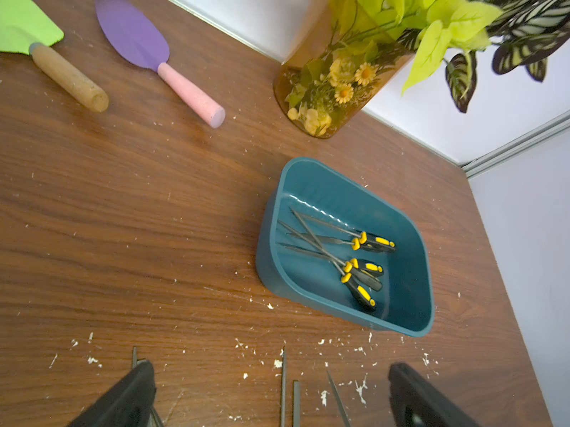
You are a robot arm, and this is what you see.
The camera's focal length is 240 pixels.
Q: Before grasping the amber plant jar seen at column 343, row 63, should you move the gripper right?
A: Yes
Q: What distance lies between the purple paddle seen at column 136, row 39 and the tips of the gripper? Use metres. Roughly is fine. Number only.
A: 0.39
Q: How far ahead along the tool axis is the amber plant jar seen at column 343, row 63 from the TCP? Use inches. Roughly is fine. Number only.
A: 13
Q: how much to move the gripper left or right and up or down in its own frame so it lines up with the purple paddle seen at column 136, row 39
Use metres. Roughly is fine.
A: 0.17 to the left / 0.16 up
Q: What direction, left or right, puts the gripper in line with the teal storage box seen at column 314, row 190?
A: right
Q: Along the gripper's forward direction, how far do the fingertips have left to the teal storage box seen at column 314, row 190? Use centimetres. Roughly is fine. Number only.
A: 26
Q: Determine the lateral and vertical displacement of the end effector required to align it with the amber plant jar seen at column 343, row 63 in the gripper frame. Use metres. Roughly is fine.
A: 0.10 to the right / 0.13 up
